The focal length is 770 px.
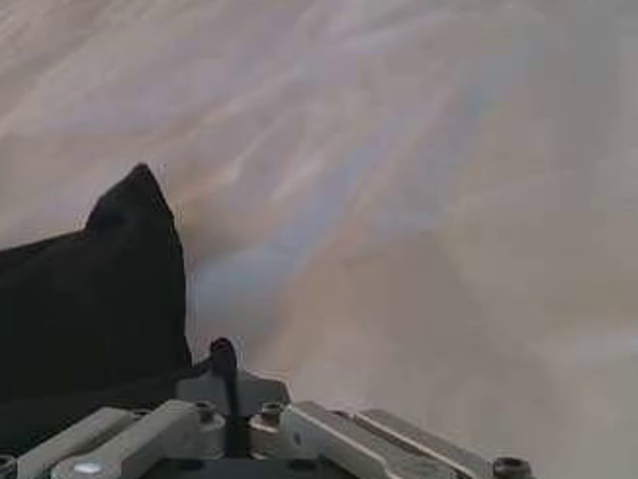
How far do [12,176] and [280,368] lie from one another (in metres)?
0.28

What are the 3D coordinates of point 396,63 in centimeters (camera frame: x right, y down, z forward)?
(4.7, -11.2, 49.7)

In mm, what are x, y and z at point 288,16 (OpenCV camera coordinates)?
(-27, -192, 660)

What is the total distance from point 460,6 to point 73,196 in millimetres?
307

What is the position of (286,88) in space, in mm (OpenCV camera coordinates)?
(-23, -103, 527)

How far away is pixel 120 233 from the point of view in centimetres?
34.5

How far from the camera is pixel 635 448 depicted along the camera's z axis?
223 millimetres

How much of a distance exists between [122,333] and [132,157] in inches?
7.99

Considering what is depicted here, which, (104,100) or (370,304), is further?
(104,100)

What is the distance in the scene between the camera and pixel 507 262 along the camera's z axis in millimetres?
305

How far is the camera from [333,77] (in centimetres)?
51.6

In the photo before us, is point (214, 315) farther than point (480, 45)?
No

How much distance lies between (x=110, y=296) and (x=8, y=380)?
54 mm

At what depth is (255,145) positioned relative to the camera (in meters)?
0.46

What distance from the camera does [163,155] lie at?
47.5 centimetres

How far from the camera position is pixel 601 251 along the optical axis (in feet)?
0.97

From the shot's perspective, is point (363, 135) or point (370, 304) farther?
point (363, 135)

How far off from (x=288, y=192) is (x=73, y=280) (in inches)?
4.86

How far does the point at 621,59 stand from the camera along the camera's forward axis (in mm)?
406

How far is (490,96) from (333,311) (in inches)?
6.56

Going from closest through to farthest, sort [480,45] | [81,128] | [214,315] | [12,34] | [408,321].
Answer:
[408,321] → [214,315] → [480,45] → [81,128] → [12,34]

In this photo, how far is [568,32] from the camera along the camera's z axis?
0.44 m

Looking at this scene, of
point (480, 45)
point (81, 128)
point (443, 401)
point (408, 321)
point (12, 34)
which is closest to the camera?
point (443, 401)
